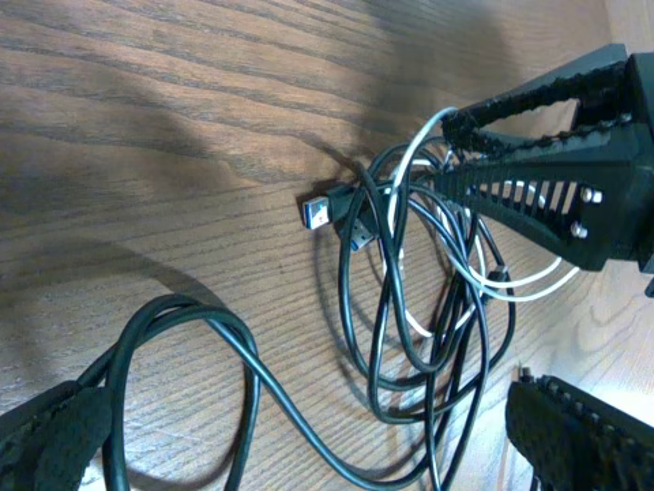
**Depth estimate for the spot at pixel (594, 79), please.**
about 19 centimetres

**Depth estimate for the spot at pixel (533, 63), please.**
about 47 centimetres

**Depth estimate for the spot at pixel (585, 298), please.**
about 50 centimetres

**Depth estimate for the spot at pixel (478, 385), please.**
about 29 centimetres

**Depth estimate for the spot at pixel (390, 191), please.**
about 20 centimetres

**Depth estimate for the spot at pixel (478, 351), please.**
about 31 centimetres

